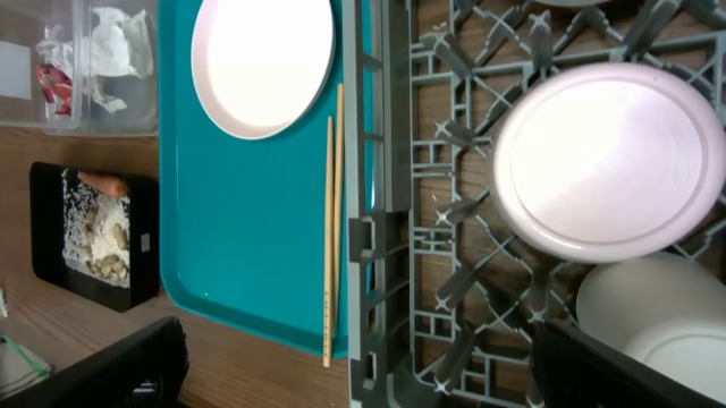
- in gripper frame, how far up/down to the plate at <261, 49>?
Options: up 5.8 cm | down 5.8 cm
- up 5.8 cm
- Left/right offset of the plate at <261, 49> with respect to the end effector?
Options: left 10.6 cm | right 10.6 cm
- left 10.6 cm
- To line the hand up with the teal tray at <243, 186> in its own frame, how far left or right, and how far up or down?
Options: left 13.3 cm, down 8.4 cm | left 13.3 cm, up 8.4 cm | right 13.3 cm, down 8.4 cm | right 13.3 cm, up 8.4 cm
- left 13.3 cm, down 8.4 cm
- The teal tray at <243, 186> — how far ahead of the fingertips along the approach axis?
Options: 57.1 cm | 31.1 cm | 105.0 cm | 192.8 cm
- 31.1 cm
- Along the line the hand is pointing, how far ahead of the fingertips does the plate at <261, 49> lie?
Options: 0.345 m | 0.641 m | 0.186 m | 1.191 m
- 0.345 m
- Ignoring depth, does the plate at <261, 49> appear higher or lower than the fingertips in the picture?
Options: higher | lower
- higher
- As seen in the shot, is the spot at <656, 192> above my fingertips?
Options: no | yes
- yes
